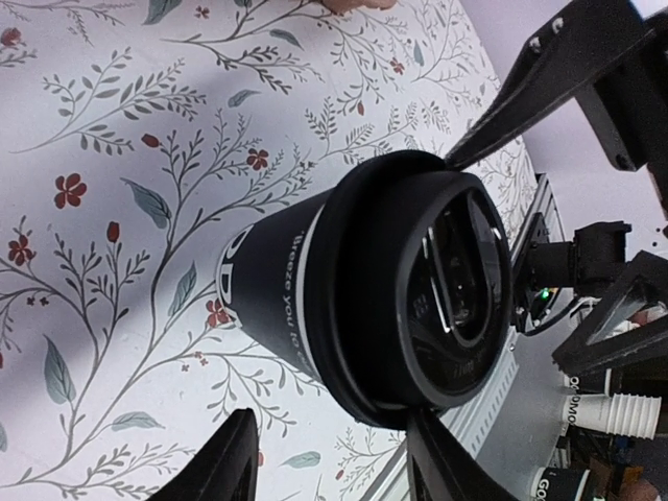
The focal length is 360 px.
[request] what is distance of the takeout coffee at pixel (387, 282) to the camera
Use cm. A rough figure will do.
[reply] 8
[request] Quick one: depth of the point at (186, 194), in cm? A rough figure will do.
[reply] 17
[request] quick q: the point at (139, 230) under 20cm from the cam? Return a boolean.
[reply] true
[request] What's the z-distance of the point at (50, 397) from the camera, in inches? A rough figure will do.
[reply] 5
